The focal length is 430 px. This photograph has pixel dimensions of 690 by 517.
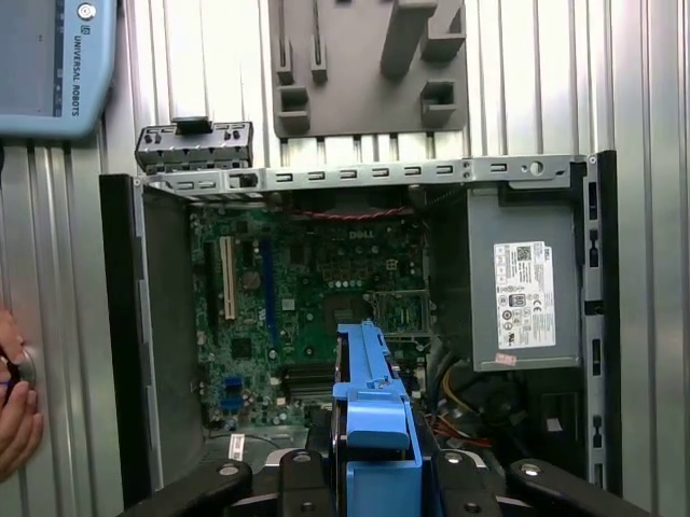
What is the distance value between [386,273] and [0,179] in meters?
0.434

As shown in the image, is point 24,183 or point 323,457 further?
point 24,183

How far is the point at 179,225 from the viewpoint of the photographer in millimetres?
411

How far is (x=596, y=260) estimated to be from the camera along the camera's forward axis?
300 mm

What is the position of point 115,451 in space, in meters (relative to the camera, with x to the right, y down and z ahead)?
(-0.260, 0.213, 0.479)

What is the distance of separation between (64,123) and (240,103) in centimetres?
17.8

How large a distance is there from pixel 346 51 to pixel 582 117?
0.882 feet

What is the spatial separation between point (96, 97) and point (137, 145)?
0.500 feet

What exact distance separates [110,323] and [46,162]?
280 mm

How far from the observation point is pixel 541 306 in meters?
0.311

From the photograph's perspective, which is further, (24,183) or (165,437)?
(24,183)

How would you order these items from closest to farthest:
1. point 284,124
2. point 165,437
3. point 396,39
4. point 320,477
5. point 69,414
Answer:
point 320,477, point 165,437, point 396,39, point 284,124, point 69,414

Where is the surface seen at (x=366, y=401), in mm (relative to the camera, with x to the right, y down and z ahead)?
(6, 42, 131)

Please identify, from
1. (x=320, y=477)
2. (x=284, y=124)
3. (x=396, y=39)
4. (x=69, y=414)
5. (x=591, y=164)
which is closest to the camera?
(x=320, y=477)

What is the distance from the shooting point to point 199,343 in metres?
0.449

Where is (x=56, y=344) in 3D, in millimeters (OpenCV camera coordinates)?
(-323, 89, 472)

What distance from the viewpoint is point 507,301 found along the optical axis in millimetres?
311

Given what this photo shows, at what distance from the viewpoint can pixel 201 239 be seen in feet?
1.473

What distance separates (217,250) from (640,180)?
470mm

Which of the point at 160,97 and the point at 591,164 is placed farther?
the point at 160,97

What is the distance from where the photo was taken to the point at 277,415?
0.457 meters

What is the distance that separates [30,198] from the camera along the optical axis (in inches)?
18.25

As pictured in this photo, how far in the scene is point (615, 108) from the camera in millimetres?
465
